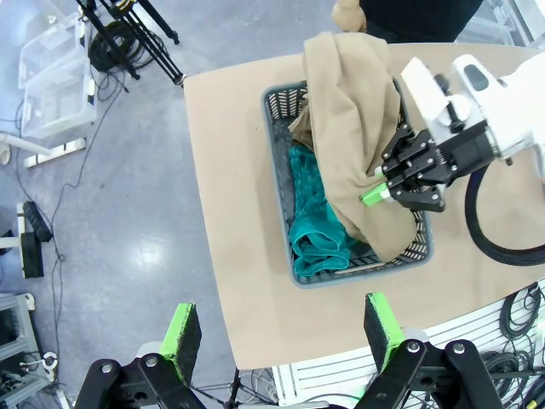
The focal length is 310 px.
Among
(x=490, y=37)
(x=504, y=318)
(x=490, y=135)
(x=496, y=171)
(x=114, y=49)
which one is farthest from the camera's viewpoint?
(x=490, y=37)

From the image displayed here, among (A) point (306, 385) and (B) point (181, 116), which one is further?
(B) point (181, 116)

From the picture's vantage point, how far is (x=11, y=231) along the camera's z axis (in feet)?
4.88

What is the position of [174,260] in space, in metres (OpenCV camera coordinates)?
(-0.472, 0.266, 1.441)

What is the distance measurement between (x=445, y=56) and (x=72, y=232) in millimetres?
1825

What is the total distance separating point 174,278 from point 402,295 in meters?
1.17

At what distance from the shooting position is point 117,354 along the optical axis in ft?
4.67

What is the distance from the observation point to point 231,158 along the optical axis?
565 millimetres

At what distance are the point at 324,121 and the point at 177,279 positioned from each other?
1265mm

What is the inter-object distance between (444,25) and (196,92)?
63.6cm

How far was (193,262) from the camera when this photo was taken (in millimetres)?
1437

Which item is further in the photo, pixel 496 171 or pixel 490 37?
pixel 490 37

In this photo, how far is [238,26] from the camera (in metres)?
1.49

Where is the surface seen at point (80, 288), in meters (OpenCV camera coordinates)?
(-1.072, 0.462, 1.452)

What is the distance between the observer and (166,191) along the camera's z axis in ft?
4.79

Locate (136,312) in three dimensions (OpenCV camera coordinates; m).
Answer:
(-0.704, 0.554, 1.435)

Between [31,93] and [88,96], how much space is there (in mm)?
543

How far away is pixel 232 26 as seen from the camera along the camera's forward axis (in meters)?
1.49

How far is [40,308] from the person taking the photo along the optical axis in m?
1.45

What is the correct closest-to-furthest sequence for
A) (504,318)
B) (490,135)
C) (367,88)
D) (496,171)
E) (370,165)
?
(490,135) → (367,88) → (370,165) → (496,171) → (504,318)

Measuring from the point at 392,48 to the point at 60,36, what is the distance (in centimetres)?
206.3

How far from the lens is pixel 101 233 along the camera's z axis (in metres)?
1.46

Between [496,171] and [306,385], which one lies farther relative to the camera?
[306,385]
